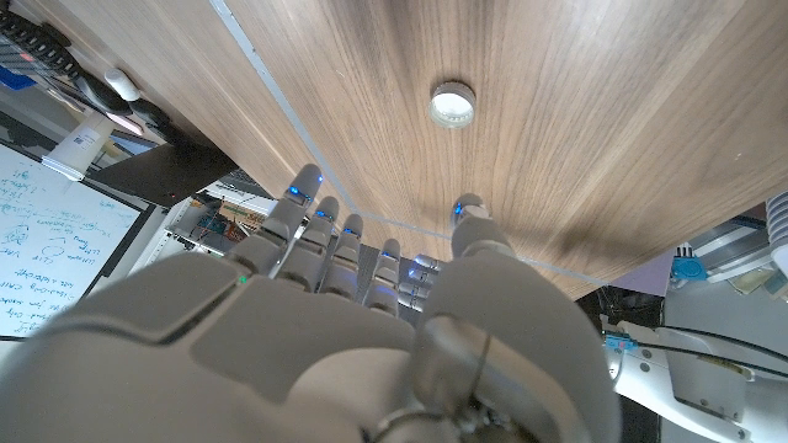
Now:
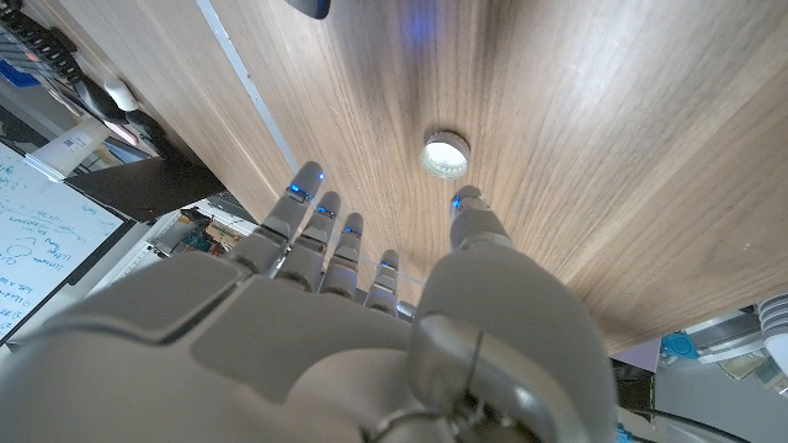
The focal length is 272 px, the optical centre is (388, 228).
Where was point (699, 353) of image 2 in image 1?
[709, 274]
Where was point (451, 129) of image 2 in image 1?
[456, 79]
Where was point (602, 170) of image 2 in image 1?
[602, 100]
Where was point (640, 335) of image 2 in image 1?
[644, 255]
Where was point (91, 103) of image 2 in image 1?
[94, 98]
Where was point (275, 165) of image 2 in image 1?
[285, 136]
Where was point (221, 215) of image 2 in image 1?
[231, 196]
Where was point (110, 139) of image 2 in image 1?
[115, 132]
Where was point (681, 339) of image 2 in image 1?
[691, 262]
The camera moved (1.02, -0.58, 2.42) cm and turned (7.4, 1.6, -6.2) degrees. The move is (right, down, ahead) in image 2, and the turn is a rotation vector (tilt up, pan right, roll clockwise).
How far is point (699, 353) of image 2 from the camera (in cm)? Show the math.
In image 1: (709, 274)
Lens distortion: small, but non-square pixels can throw off triangulation
Estimated depth ≈ 104.3 cm
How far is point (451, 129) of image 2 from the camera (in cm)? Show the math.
In image 1: (456, 79)
Lens distortion: small, but non-square pixels can throw off triangulation
Estimated depth ≈ 21.3 cm
